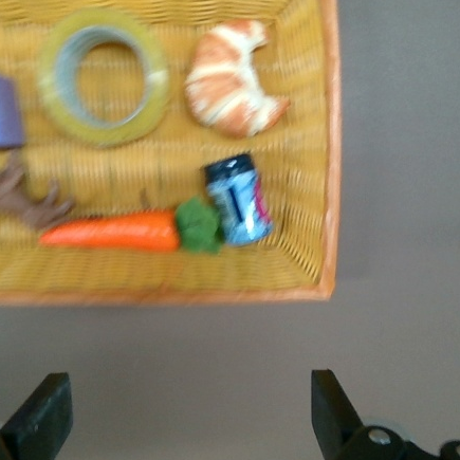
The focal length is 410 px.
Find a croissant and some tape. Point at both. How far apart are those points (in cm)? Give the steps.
Croissant: pixel (227, 98), depth: about 35.2 cm
Tape: pixel (91, 28), depth: about 34.0 cm
Gap in the image plane: about 12.7 cm
Depth gap = 35.2 - 34.0 = 1.2 cm
Distance = sqrt(gap in the image plane^2 + depth gap^2) = sqrt(12.7^2 + 1.2^2) = 12.8 cm
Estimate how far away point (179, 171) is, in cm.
40.9
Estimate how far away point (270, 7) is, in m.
0.36
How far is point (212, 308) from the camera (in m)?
0.44
